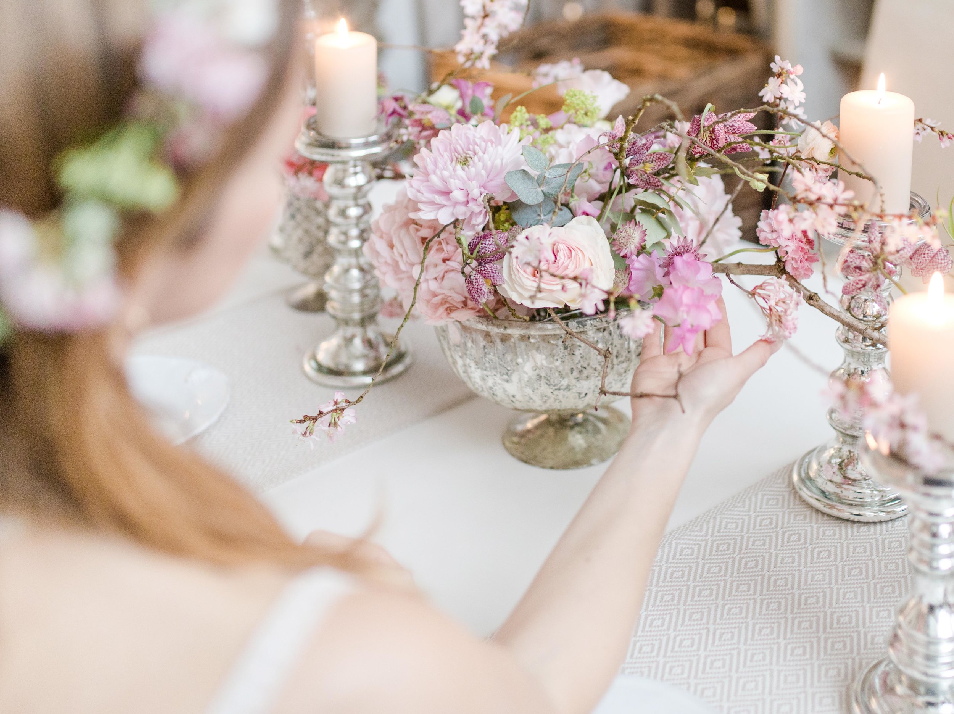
The white pillar candle @ (878, 146) measures 0.06 m across.
Of the mercury glass footed bowl @ (548, 384) and the white pillar candle @ (878, 146), the one you would call bigger is the mercury glass footed bowl.
The distance between the lens and the mercury glass footed bowl @ (548, 384) is 1.31 m.
